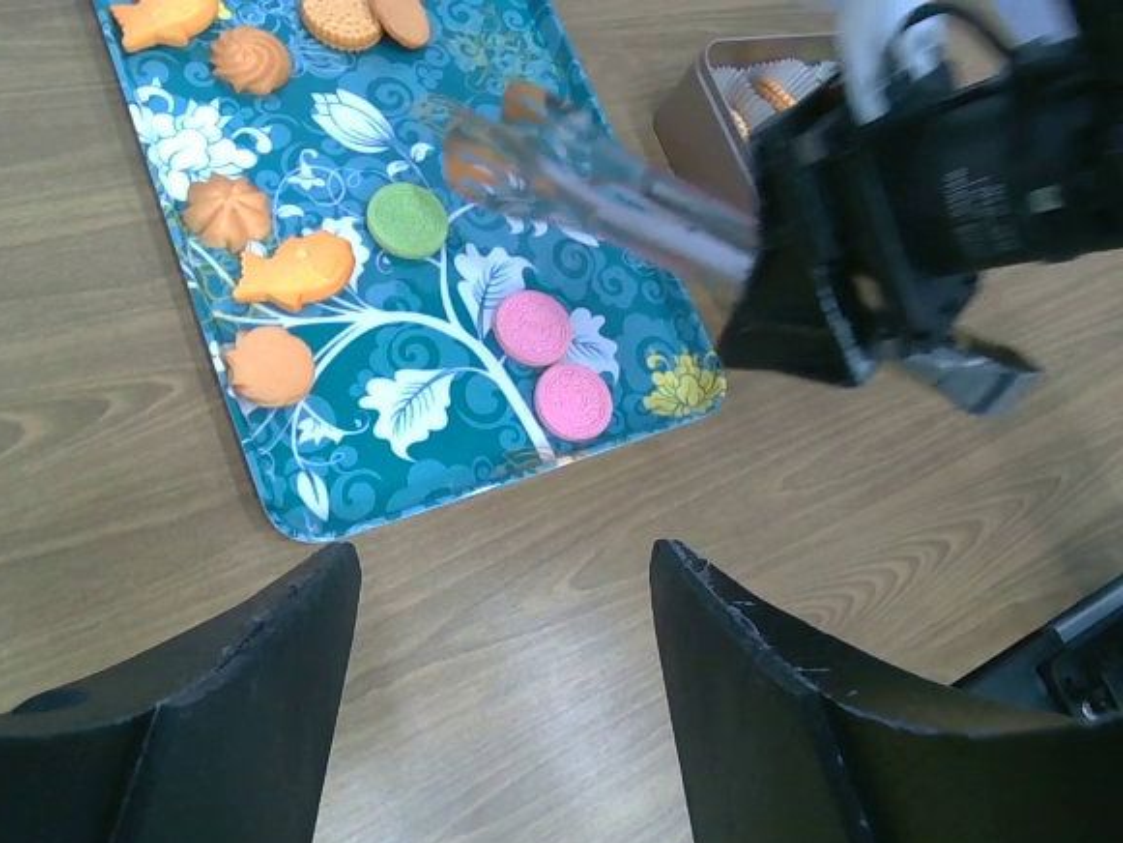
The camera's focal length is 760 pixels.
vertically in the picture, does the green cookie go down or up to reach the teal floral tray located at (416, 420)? down
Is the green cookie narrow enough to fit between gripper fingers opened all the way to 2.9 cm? Nope
